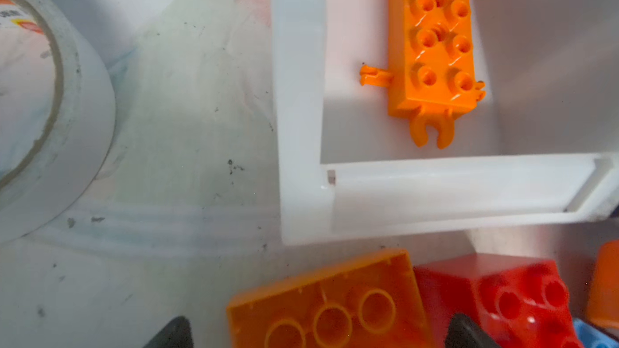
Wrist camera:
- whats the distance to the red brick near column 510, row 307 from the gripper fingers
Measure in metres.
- roughly 0.060 metres
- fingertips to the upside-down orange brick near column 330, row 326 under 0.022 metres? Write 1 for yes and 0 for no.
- 1
